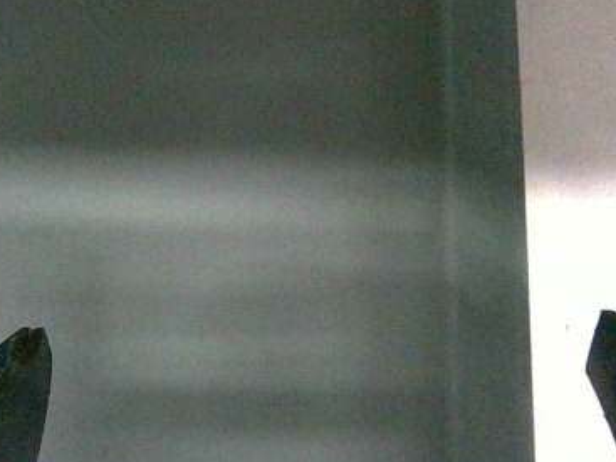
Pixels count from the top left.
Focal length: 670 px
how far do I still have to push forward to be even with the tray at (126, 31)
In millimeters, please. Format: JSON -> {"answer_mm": 61}
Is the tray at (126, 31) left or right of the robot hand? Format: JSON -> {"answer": "left"}
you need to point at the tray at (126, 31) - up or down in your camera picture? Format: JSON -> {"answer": "up"}
